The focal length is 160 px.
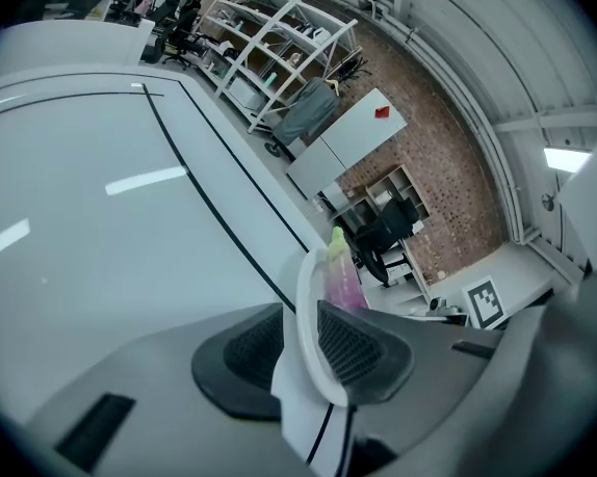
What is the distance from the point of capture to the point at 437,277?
2299 mm

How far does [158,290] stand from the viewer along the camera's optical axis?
79 millimetres

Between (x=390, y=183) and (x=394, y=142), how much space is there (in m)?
0.570

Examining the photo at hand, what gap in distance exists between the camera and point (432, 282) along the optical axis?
2.365 meters

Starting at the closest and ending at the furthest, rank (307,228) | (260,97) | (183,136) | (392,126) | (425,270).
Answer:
(183,136) → (307,228) → (392,126) → (260,97) → (425,270)

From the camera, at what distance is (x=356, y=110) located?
50.85 inches

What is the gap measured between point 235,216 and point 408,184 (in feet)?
7.771

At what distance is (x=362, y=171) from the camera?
203.2 centimetres

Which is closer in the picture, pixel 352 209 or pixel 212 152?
pixel 212 152

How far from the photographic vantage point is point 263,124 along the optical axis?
186.5 cm

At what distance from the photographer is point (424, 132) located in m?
1.496

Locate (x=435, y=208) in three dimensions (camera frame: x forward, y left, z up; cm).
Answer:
(187.2, -202.7, 41.7)

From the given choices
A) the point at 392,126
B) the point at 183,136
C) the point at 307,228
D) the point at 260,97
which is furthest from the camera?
the point at 260,97

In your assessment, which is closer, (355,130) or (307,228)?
(307,228)

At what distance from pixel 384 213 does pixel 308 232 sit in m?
1.624

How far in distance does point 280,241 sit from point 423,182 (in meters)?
2.530

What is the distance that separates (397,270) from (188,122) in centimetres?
242.9

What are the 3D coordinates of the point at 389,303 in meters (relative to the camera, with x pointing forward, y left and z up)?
(2.240, -1.450, -1.067)

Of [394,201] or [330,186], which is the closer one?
[394,201]

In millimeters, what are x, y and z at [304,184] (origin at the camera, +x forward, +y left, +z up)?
(1897, -72, 679)

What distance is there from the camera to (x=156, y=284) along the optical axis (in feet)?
0.261

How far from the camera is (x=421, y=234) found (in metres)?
2.104

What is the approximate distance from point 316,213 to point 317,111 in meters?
1.266
